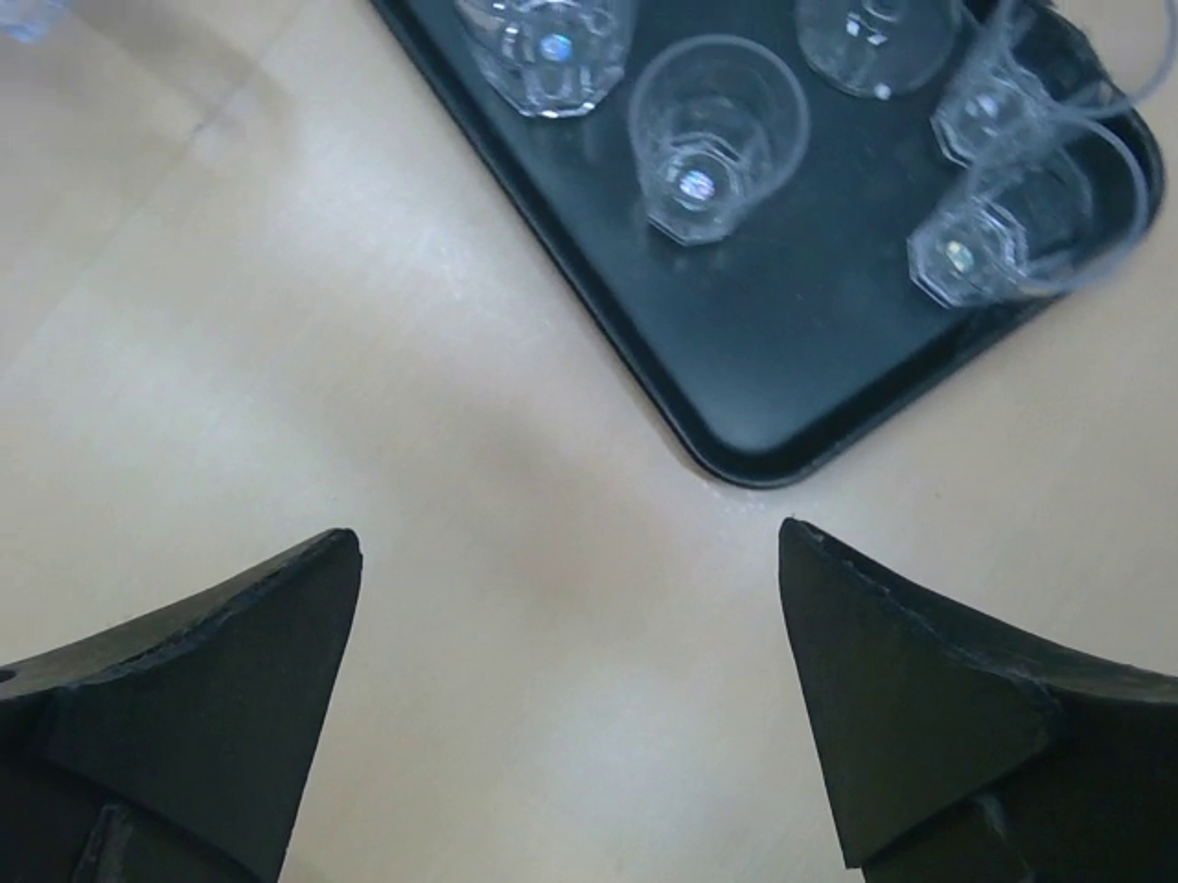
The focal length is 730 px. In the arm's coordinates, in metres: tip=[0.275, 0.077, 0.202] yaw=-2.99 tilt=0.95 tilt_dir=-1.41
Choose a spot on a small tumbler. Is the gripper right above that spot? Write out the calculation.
Small tumbler: pixel (718, 109)
Going straight down, the gripper lands at: (589, 521)
Gap right in the image ≈ 0.062 m
Gap up in the image ≈ 0.186 m
Image right, in the arm's axes = (cos(yaw), sin(yaw)) = (cos(-2.99), sin(-2.99)) = (-0.989, -0.151)
Image up, in the arm's axes = (-sin(yaw), cos(yaw)) = (0.151, -0.989)
Move = gap right * image right + gap up * image up = 0.062 * (-0.989, -0.151) + 0.186 * (0.151, -0.989) = (-0.033, -0.193) m
Target = tip + move = (0.275, 0.077) + (-0.033, -0.193) = (0.242, -0.116) m
Length of the move = sqrt((-0.033)^2 + (-0.193)^2) = 0.196 m
Lined up (within 0.02 m)? 0.196 >= 0.02, so no
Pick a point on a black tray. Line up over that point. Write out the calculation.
Black tray: pixel (775, 341)
Going straight down, the gripper lands at: (589, 521)
Gap right in the image ≈ 0.085 m
Gap up in the image ≈ 0.079 m
Image right, in the arm's axes = (cos(yaw), sin(yaw)) = (cos(-2.99), sin(-2.99)) = (-0.989, -0.151)
Image up, in the arm's axes = (-sin(yaw), cos(yaw)) = (0.151, -0.989)
Move = gap right * image right + gap up * image up = 0.085 * (-0.989, -0.151) + 0.079 * (0.151, -0.989) = (-0.072, -0.091) m
Target = tip + move = (0.275, 0.077) + (-0.072, -0.091) = (0.203, -0.014) m
Length of the move = sqrt((-0.072)^2 + (-0.091)^2) = 0.116 m
Lined up to begin with (within 0.02 m)? 0.116 >= 0.02, so no
